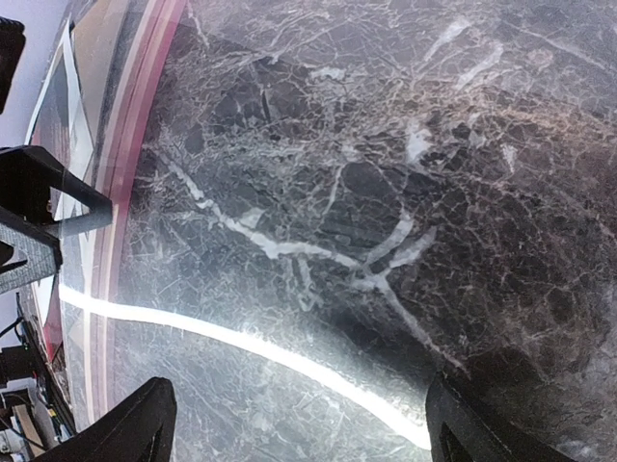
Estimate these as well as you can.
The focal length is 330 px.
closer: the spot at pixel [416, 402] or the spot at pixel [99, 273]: The spot at pixel [416, 402]
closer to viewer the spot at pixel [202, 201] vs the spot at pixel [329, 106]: The spot at pixel [329, 106]
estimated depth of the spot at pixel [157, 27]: 18.2 centimeters
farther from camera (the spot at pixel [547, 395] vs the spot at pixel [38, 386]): The spot at pixel [38, 386]
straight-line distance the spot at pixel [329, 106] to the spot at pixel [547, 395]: 12.8 centimeters
